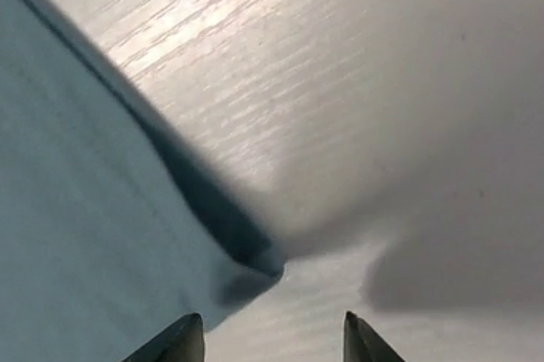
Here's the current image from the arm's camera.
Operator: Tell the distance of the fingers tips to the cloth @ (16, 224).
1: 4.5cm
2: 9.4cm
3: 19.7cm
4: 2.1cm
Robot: 2: 9.4cm
